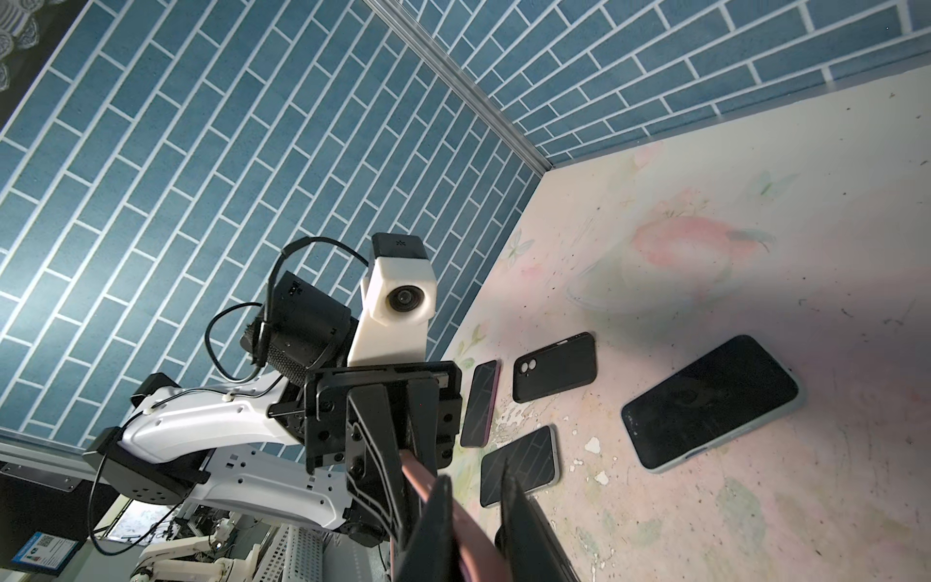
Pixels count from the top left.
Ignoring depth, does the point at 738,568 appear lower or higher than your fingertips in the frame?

Lower.

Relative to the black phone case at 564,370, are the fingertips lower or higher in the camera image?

Lower.

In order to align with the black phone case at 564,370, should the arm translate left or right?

Right.

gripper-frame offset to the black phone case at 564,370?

Right 137 millimeters, down 208 millimeters and forward 324 millimeters.

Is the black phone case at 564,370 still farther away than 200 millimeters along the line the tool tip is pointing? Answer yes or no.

Yes.

